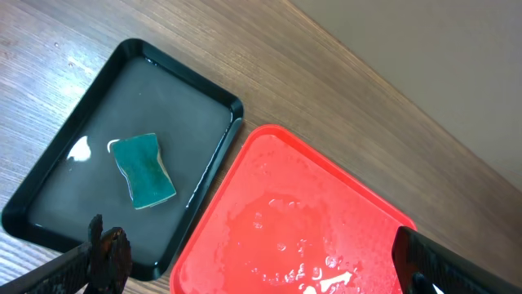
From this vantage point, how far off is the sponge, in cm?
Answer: 33.6
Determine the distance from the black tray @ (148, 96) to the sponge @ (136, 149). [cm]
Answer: 8.5
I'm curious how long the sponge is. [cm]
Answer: 8.9
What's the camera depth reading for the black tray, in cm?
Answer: 37.6
